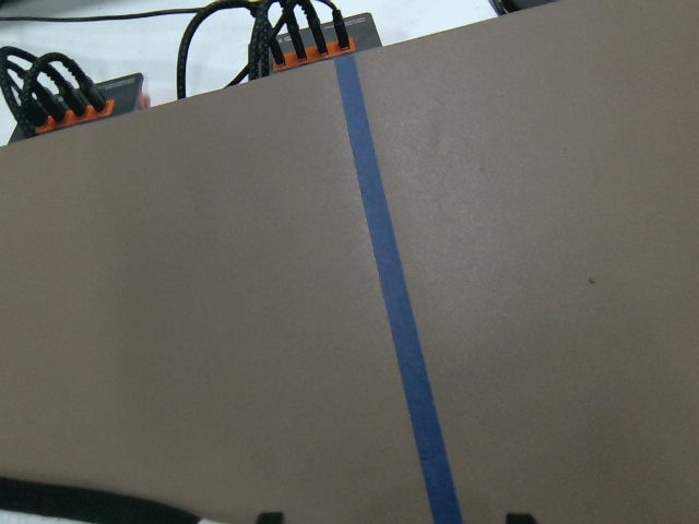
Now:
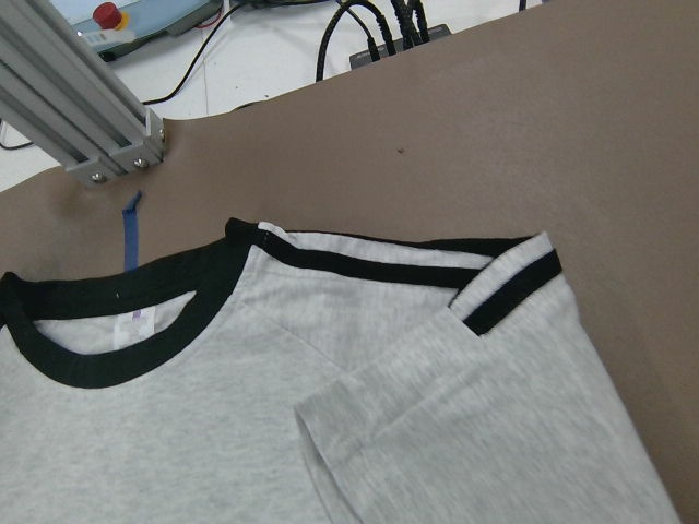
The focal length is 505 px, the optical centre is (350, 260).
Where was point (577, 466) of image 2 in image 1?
out of view
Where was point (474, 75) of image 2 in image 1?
[47, 203]
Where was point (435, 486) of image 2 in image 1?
out of view
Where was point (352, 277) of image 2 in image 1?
out of view
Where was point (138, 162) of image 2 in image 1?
out of view
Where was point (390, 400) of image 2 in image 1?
out of view
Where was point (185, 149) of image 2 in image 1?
out of view
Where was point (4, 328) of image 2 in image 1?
out of view
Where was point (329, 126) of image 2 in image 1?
out of view
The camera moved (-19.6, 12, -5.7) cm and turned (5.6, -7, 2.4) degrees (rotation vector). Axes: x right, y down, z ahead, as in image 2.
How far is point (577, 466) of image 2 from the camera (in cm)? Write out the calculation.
Match in image 1: out of view, so can't triangulate
Depth ≈ 20.0 cm
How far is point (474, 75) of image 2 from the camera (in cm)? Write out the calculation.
Match in image 1: (47, 203)
Lens distortion: small
With the camera's turn undone = (47, 203) rotated by (-5.6, 7, -2.4) degrees = (126, 265)
Shift in x = 126 - 474 = -348 px
Pixels from centre = 126 - 350 = -224 px
Depth = (focal length × move right - pixels from centre × move ahead) / shift = (505 × (-19.6) - (-224) × (-5.7)) / (-348) = (-9898 - 1276.8) / (-348) = -11174.8 / (-348) = 32.1 cm
